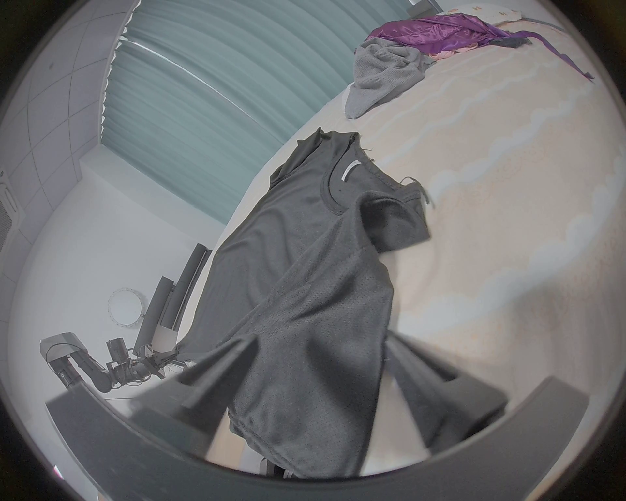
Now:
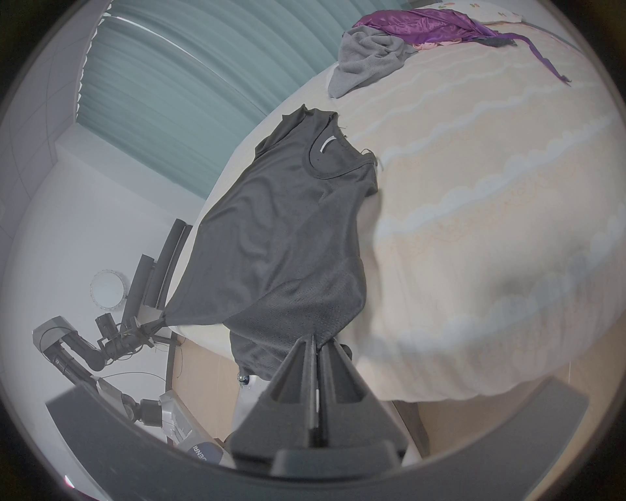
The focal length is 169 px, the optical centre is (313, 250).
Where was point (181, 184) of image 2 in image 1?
[203, 210]
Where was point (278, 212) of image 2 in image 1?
[292, 259]
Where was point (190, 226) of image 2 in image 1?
[209, 252]
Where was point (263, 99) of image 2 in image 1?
[279, 128]
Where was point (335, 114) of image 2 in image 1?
[357, 135]
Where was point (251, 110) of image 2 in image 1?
[269, 139]
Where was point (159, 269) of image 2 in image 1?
[178, 292]
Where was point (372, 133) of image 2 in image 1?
[408, 155]
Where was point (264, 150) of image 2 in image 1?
[279, 178]
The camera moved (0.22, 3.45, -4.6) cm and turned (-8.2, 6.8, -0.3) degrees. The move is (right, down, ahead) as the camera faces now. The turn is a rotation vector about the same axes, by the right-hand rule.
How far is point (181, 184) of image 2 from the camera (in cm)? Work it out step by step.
Match in image 1: (203, 210)
Lens distortion: too large to triangulate
Depth ≈ 199.2 cm
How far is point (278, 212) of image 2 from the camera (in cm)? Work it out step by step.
Match in image 1: (292, 259)
Lens distortion: small
Corrected for the turn = (292, 259) rotated by (8.2, -6.8, 0.3) degrees = (271, 234)
Parallax in y = 234 − 212 = 22 px
Pixels from centre = 234 − 250 = -16 px
Depth = (focal length × move down − pixels from centre × move ahead) ÷ parallax = (169 × 3.45 − (-16) × (-4.6)) ÷ 22 = (583.05 − 73.6) ÷ 22 = 509.45 ÷ 22 = 23.2 cm
